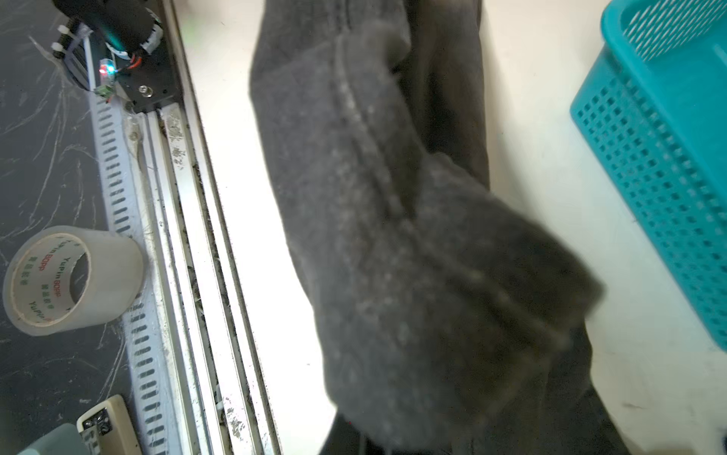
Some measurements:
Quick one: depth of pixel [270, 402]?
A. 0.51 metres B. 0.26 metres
B
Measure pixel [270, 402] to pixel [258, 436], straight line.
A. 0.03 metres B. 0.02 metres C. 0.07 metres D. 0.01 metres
A
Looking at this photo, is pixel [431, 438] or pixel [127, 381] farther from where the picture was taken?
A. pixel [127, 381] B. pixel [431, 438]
A
